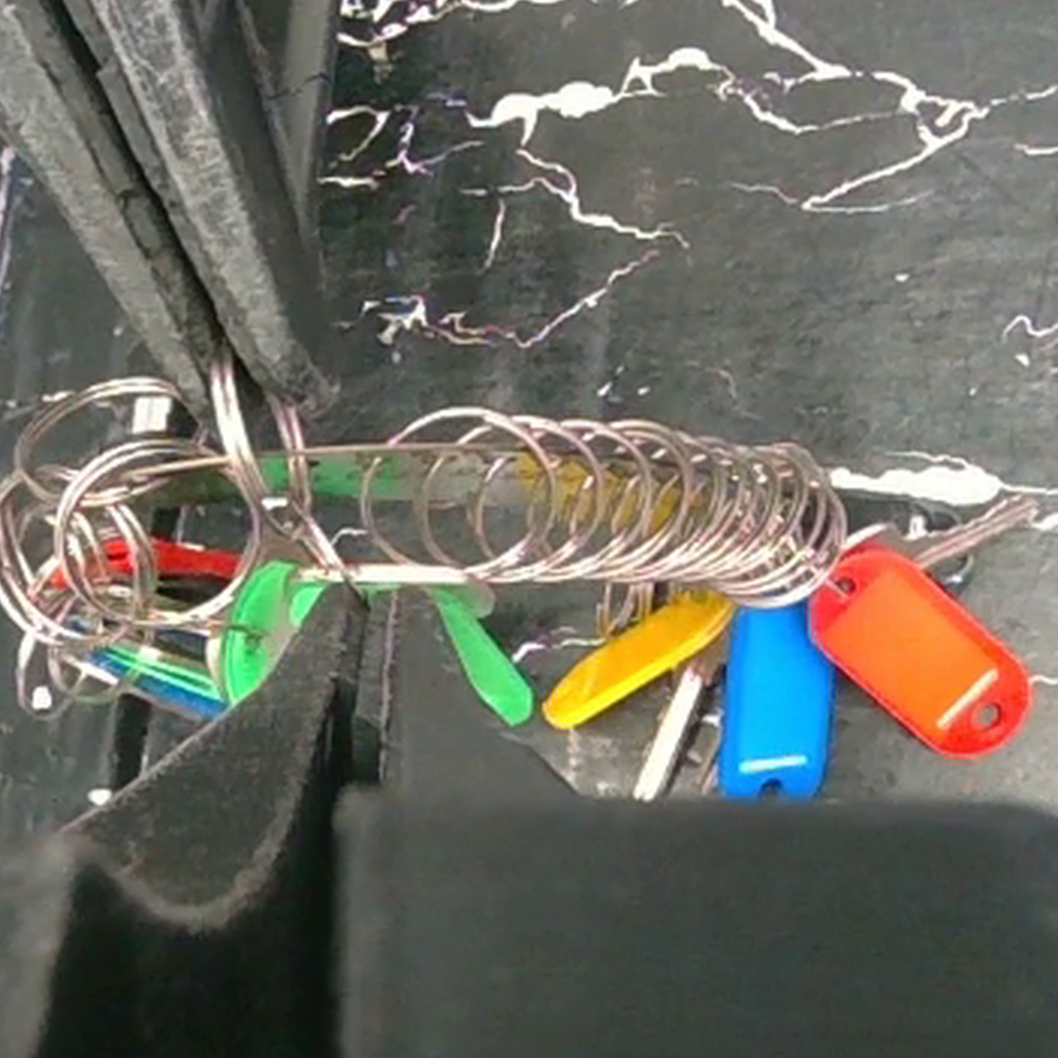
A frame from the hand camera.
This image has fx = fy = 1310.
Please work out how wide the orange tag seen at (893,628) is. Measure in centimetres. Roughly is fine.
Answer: roughly 2 centimetres
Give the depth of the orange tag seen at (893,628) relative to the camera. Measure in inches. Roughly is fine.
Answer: roughly 9 inches
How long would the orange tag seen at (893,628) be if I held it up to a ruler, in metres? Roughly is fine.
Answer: roughly 0.04 metres
